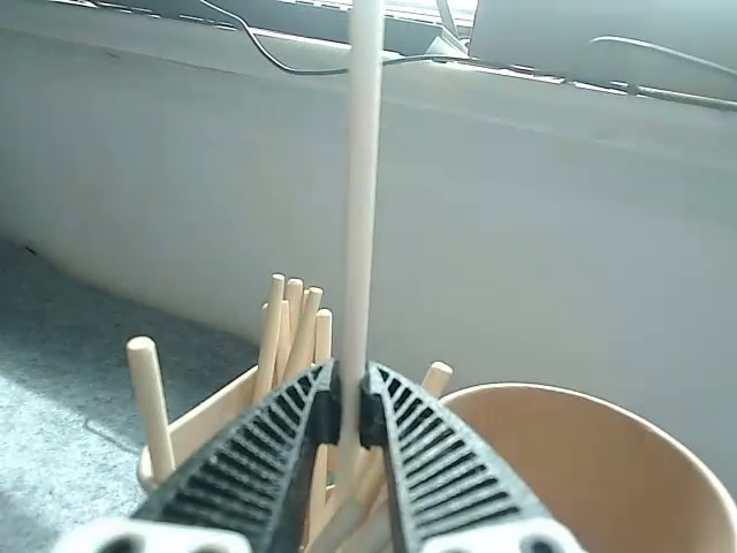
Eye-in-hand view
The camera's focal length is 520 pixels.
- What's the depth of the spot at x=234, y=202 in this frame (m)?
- 0.463 m
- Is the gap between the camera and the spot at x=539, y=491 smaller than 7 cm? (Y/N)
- N
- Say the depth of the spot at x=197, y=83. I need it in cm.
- 43.4 cm
